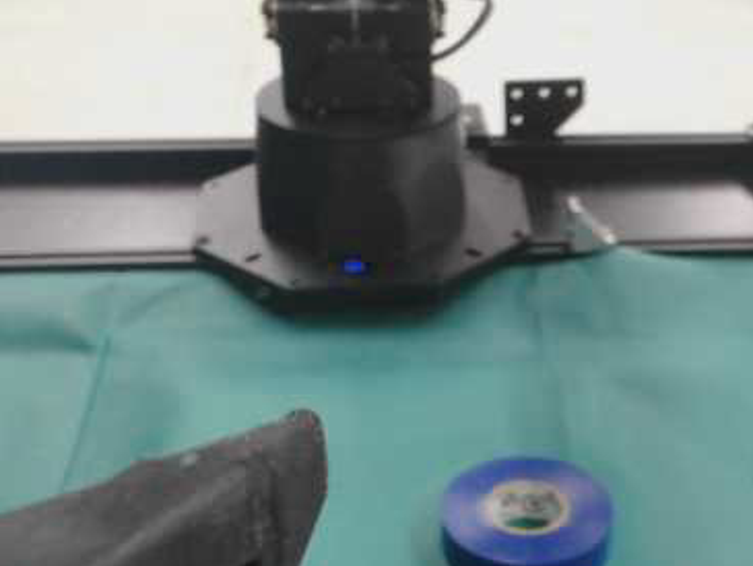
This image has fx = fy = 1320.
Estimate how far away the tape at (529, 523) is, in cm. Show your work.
True size ~ 7.1 cm
Opposite edges: (444, 527), (609, 527)
Size in pixels = 609 - 444 = 165 px
Depth = focal length * true size / size in pixels = 1320 * 7.1 / 165 = 56.8 cm
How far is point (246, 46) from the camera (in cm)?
304.8
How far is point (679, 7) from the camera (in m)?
3.415
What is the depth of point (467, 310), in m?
0.763
